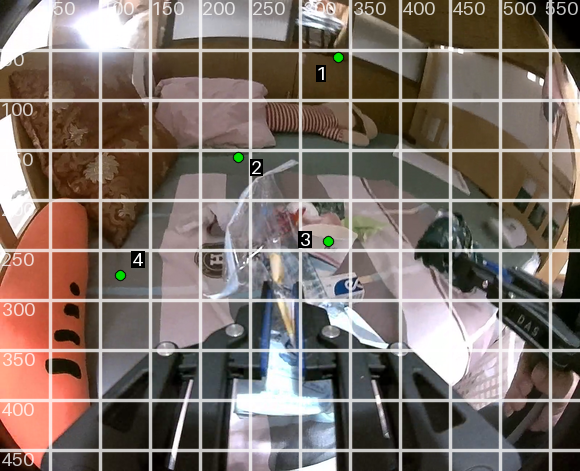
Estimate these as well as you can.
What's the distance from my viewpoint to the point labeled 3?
0.333 m
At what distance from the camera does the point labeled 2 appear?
0.709 m
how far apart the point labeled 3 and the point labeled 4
0.357 m
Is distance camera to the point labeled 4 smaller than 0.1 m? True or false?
false
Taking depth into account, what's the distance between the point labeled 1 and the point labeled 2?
1.164 m
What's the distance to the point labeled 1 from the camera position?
1.126 m
